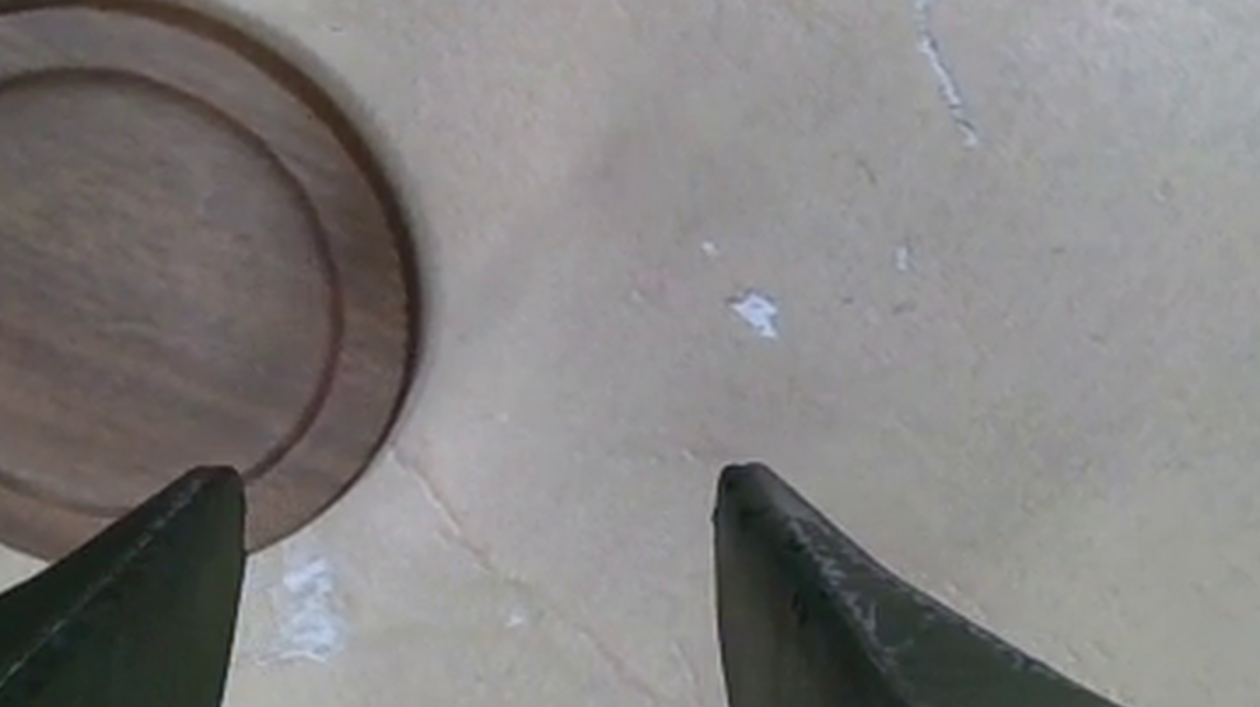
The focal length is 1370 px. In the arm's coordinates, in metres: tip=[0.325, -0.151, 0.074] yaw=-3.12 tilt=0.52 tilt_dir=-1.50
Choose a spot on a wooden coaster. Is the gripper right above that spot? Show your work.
Wooden coaster: pixel (103, 253)
Spot straight below the gripper: (505, 314)
Error right in the picture ≈ -0.057 m
Error up in the picture ≈ 0.011 m
Picture right, in the arm's axes = (cos(yaw), sin(yaw)) = (cos(-3.12), sin(-3.12)) = (-1.000, -0.022)
Picture up, in the arm's axes = (-sin(yaw), cos(yaw)) = (0.022, -1.000)
Move = error right × picture right + error up × picture up = -0.057 × (-1.000, -0.022) + 0.011 × (0.022, -1.000) = (0.057, -0.010) m
New position = tip + move = (0.325, -0.151) + (0.057, -0.010) = (0.382, -0.161) m
Length of the move = √(0.057² + (-0.010)²) = 0.058 m
Lined up (within 0.02 m)? 0.058 ≥ 0.02, so no
